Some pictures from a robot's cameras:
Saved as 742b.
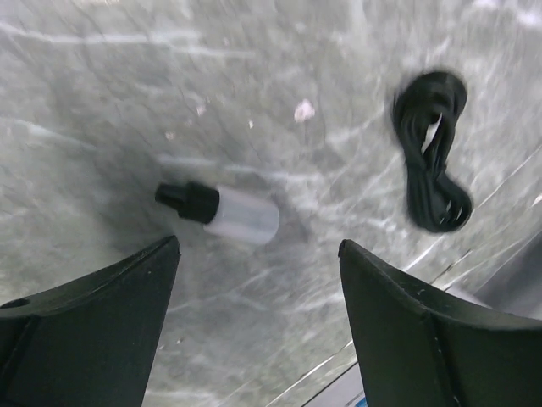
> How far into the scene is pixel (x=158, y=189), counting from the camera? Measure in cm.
The depth is 13.2 cm.
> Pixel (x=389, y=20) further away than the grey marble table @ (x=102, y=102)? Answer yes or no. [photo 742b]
Yes
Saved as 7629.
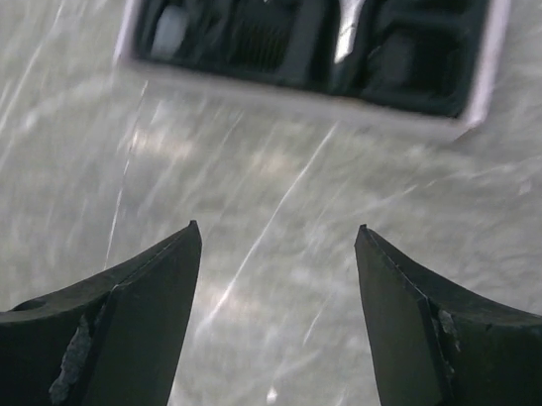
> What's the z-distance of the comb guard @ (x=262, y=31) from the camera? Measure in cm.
Maybe 29.1 cm.
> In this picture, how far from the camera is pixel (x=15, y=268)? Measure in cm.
Close to 38.0 cm.
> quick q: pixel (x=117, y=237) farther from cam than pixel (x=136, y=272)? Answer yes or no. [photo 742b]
Yes
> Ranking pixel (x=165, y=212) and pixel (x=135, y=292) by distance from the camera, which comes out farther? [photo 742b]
It's pixel (x=165, y=212).
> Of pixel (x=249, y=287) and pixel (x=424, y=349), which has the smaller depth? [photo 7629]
That's pixel (x=424, y=349).
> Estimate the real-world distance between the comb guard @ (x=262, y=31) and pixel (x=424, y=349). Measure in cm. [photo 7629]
That's roughly 27.2 cm.
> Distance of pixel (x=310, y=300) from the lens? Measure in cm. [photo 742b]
Estimated at 20.9 cm.
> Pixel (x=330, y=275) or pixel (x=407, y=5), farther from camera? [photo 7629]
I'd go with pixel (x=330, y=275).
